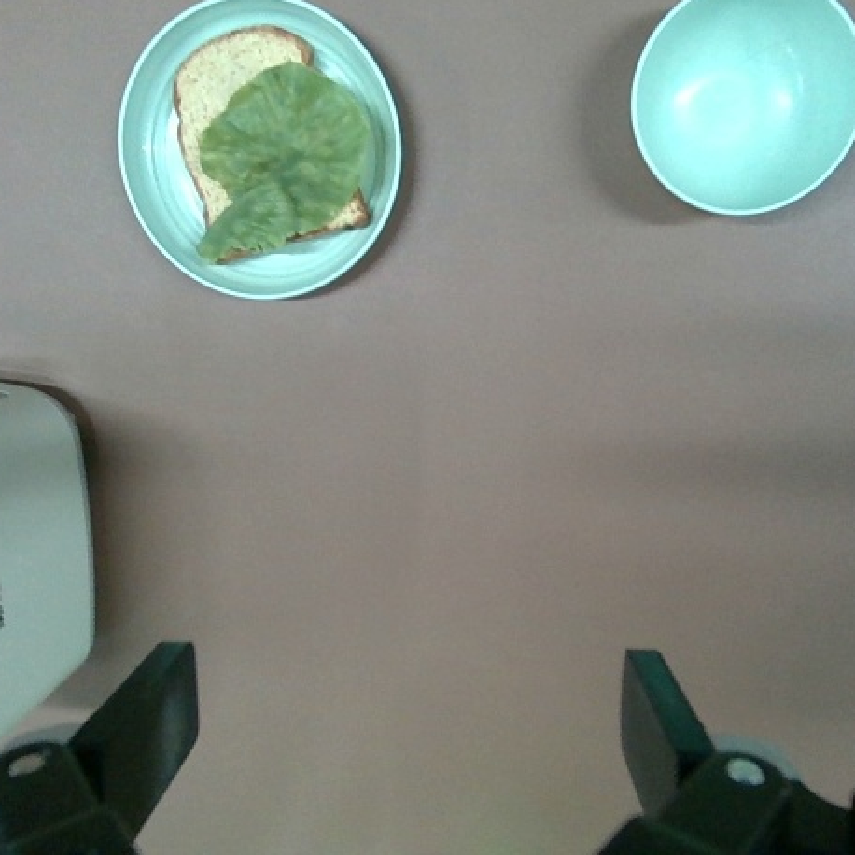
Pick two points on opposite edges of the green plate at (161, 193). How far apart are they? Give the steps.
True size ≈ 19.7 cm
Opposite edges: (118, 145), (400, 145)
Apparent size = 400 - 118 = 282 px
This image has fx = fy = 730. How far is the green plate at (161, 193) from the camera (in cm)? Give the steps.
Depth = focal length · true size / apparent size = 730 · 19.7 / 282 = 51.0 cm
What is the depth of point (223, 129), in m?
0.484
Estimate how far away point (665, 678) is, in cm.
13.5
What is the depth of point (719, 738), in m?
0.576
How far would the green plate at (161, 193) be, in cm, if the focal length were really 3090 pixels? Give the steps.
Depth = focal length · true size / apparent size = 3090 · 19.7 / 282 = 215.9 cm
